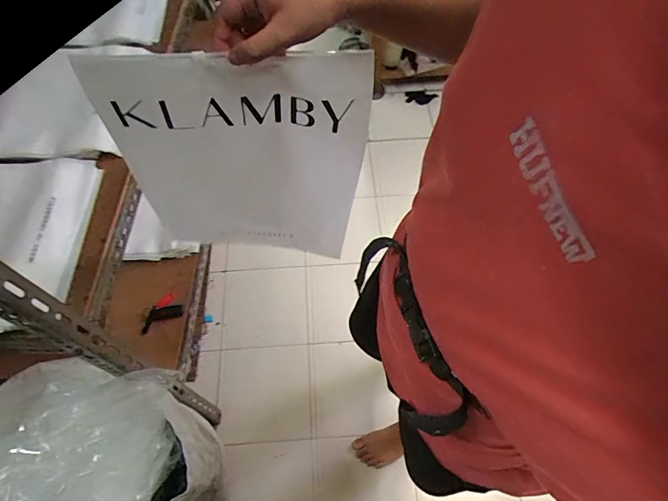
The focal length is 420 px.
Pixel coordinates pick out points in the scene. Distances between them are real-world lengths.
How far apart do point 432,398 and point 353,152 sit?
0.297 meters

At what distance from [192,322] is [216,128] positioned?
75.1 centimetres

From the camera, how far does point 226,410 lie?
4.385 feet

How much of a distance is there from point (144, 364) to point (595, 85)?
867mm

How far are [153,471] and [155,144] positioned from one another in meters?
0.556

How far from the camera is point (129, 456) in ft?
2.302

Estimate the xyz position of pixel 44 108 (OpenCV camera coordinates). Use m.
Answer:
(-0.563, -0.277, 0.823)

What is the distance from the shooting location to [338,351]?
1.448m

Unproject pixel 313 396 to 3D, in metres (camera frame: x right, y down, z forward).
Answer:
(-0.066, 0.480, 1.386)

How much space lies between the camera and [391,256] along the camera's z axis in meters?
0.438

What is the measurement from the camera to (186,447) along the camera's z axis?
0.695 meters

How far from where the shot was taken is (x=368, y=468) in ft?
4.253

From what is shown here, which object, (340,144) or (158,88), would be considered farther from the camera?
(340,144)

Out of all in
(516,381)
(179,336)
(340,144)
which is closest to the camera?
(516,381)

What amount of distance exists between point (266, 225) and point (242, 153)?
0.167 meters

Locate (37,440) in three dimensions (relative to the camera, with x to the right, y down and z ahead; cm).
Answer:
(-53.3, 34.1, 76.0)

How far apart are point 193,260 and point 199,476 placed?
0.606 meters

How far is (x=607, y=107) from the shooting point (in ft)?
0.599

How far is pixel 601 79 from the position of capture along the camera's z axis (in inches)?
7.25

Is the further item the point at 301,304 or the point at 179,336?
the point at 301,304

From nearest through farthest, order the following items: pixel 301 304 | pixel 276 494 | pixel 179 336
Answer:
1. pixel 179 336
2. pixel 276 494
3. pixel 301 304

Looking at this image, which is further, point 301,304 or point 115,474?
point 301,304

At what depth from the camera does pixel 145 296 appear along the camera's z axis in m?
1.096
